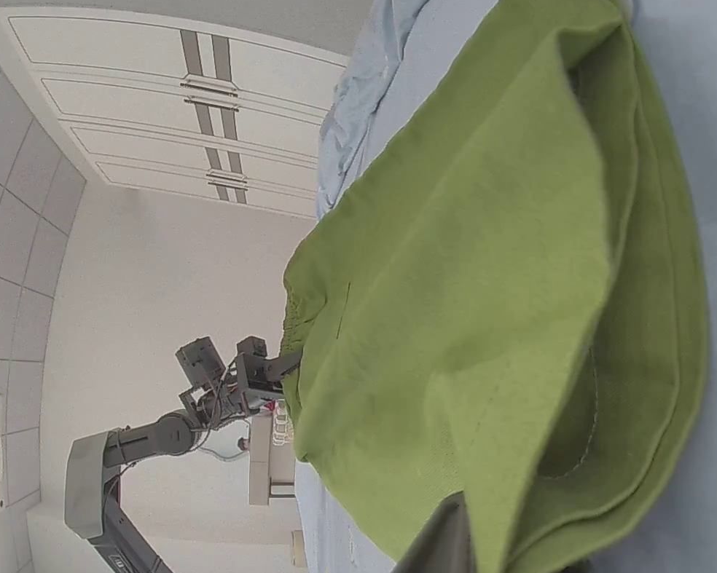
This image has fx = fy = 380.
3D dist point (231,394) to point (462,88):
46.7 centimeters
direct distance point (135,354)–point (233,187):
200.3 centimeters
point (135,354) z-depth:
338.5 centimeters
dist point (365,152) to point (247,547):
385.6 centimeters
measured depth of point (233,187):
240.8 centimeters
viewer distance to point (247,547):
320.8 centimeters
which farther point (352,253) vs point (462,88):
Point (352,253)
